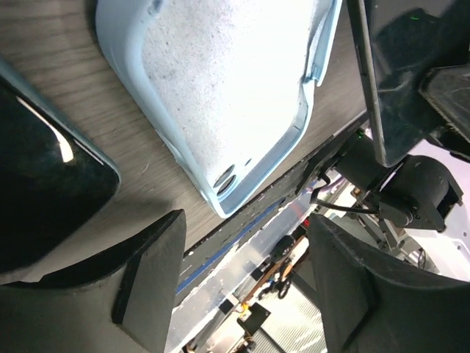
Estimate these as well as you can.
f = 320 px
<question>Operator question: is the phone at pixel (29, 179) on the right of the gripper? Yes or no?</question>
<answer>no</answer>
